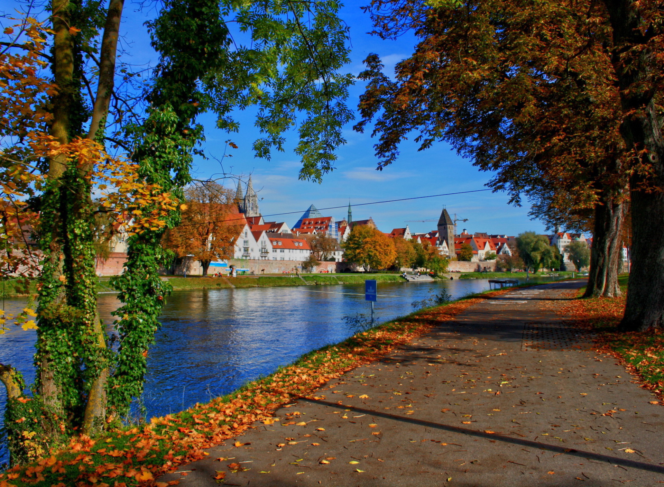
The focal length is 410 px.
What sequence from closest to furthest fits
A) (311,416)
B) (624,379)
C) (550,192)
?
(311,416) → (624,379) → (550,192)

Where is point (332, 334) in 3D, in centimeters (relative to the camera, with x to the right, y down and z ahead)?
(1, 382, 1706)

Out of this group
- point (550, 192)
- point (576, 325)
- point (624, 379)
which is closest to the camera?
point (624, 379)

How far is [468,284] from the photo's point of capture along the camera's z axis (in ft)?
208

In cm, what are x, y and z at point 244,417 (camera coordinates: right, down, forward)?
(-119, 237, 554)

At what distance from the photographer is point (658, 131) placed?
9953 millimetres

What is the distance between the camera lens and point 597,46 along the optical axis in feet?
41.9

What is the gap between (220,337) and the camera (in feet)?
56.0

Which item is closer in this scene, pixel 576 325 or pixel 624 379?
pixel 624 379

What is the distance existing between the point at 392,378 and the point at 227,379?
5.19 metres

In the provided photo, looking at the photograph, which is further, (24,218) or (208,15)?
(208,15)

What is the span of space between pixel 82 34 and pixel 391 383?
348 inches

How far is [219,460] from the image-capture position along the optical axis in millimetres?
4273

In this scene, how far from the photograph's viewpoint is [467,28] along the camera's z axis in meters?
9.55

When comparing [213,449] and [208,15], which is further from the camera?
[208,15]

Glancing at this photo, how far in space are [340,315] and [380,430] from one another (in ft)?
61.6

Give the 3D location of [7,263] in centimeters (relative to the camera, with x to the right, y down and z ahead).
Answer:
(-475, 29, 595)

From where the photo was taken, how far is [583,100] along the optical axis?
1372cm

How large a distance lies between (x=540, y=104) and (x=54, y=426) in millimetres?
16684

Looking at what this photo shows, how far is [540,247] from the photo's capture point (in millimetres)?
71438

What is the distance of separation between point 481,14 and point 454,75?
4.73 feet

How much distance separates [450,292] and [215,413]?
3910 centimetres

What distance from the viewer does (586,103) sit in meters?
13.9
